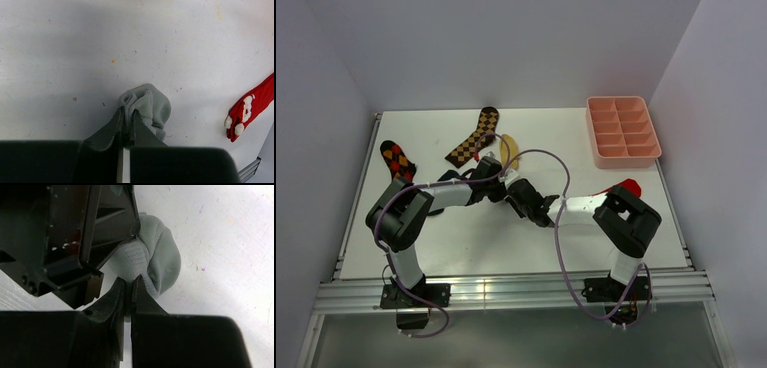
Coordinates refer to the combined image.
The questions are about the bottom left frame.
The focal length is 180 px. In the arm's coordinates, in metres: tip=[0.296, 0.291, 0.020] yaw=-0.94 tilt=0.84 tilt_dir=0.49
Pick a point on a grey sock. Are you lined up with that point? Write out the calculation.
Grey sock: pixel (160, 253)
Going straight down, the gripper lands at: (129, 276)
Offset right in the image ~ 0.024 m
Offset up in the image ~ 0.021 m
Image right, in the arm's axes = (cos(yaw), sin(yaw)) = (cos(-0.94), sin(-0.94)) = (0.590, -0.808)
Image up, in the arm's axes = (-sin(yaw), cos(yaw)) = (0.808, 0.590)
Move = offset right * image right + offset up * image up = 0.024 * (0.590, -0.808) + 0.021 * (0.808, 0.590) = (0.031, -0.007) m
Target = tip + move = (0.296, 0.291) + (0.031, -0.007) = (0.327, 0.284) m
Length of the move = sqrt(0.031**2 + (-0.007)**2) = 0.032 m
Lined up (within 0.02 m)? 0.032 >= 0.02, so no
